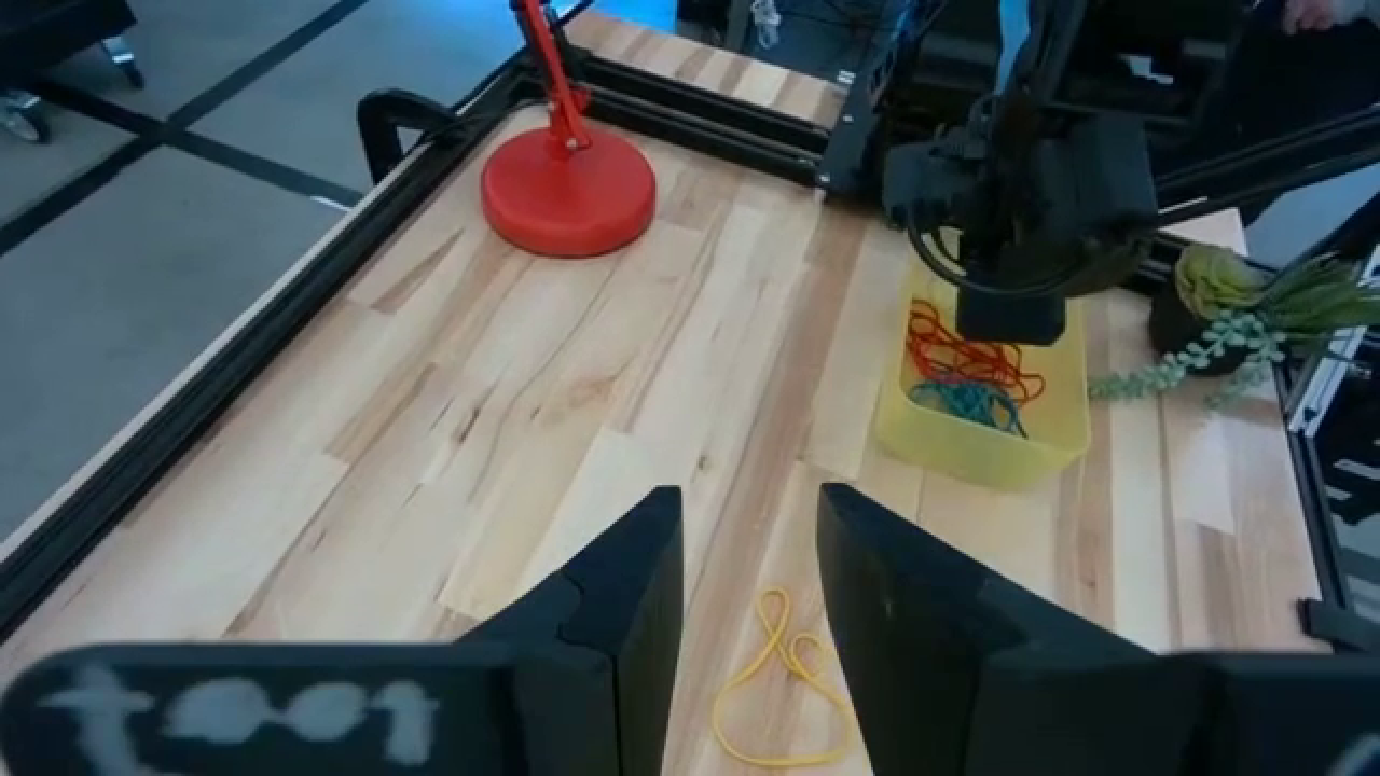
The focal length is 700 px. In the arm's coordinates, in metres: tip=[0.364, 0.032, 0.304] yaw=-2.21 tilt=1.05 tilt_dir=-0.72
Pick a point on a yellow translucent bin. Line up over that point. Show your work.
Yellow translucent bin: pixel (984, 455)
Where the gripper would land: below the image
Gap right in the image ≈ 0.219 m
Gap up in the image ≈ 0.209 m
Image right, in the arm's axes = (cos(yaw), sin(yaw)) = (cos(-2.21), sin(-2.21)) = (-0.597, -0.803)
Image up, in the arm's axes = (-sin(yaw), cos(yaw)) = (0.803, -0.597)
Move = gap right * image right + gap up * image up = 0.219 * (-0.597, -0.803) + 0.209 * (0.803, -0.597) = (0.037, -0.301) m
New position = tip + move = (0.364, 0.032) + (0.037, -0.301) = (0.401, -0.269) m
Length of the move = sqrt(0.037^2 + (-0.301)^2) = 0.303 m
Lined up before moving (within 0.02 m)? 0.303 >= 0.02, so no
